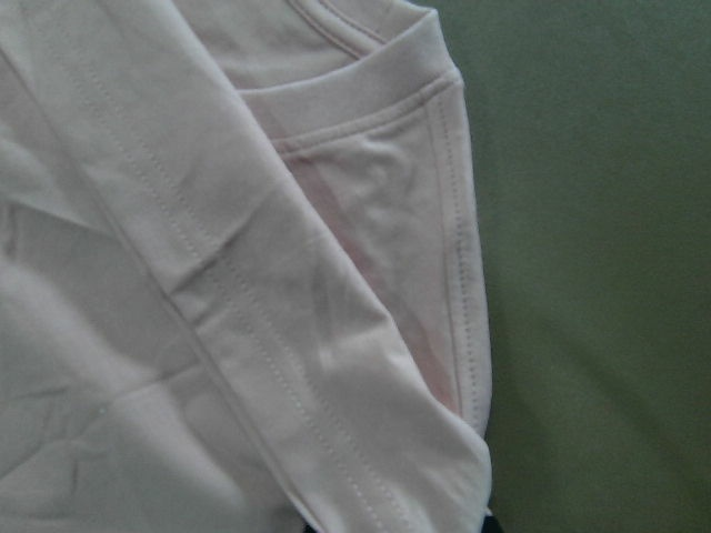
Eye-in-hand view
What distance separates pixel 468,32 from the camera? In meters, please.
0.160 m.
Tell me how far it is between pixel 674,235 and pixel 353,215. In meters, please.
0.097 m.
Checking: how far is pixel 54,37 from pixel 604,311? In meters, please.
0.188 m.
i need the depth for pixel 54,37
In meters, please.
0.159 m.
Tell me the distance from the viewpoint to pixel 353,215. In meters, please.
0.155 m.
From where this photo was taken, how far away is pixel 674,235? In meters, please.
0.154 m.
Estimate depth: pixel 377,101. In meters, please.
0.158 m.
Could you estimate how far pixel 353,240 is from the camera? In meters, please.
0.155 m.
